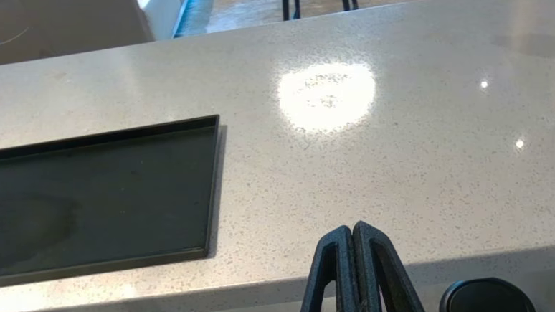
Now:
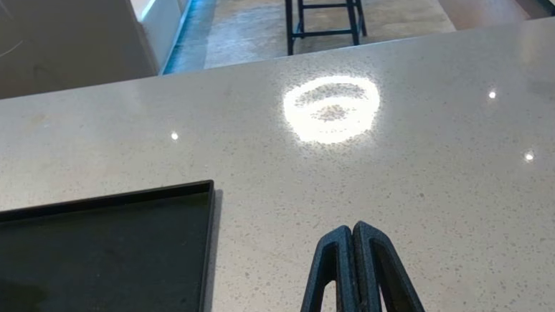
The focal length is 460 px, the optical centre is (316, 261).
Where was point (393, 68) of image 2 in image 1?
[376, 29]
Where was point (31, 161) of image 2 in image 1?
[57, 108]
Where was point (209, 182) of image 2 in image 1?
[215, 117]
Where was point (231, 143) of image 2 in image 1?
[233, 90]
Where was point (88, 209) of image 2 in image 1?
[111, 141]
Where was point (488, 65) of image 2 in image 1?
[459, 24]
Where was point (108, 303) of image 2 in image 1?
[132, 207]
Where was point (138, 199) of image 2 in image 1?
[154, 132]
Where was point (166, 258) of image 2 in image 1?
[180, 174]
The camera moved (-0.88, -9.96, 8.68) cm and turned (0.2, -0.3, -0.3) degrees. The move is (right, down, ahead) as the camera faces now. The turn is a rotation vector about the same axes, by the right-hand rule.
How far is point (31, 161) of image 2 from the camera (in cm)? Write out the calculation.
Same point in image 1: (57, 108)
Lens distortion: small
Without the rotation = (57, 108) rotated by (-0.2, 0.3, 0.3) degrees = (61, 109)
Disparity in y = 109 - 161 = -52 px
Pixels from centre = 109 - 261 = -152 px
Depth = (focal length * move down - pixels from centre * move ahead) / disparity = (460 * (-9.96) - (-152) * 8.68) / (-52) = (-4581.6 - (-1319.36)) / (-52) = -3262.24 / (-52) = 62.7 cm
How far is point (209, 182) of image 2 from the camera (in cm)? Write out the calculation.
Same point in image 1: (215, 117)
Lens distortion: small
Without the rotation = (215, 117) rotated by (-0.2, 0.3, 0.3) degrees = (218, 118)
Disparity in y = 118 - 182 = -64 px
Pixels from centre = 118 - 261 = -143 px
Depth = (focal length * move down - pixels from centre * move ahead) / disparity = (460 * (-9.96) - (-143) * 8.68) / (-64) = (-4581.6 - (-1241.24)) / (-64) = -3340.36 / (-64) = 52.2 cm
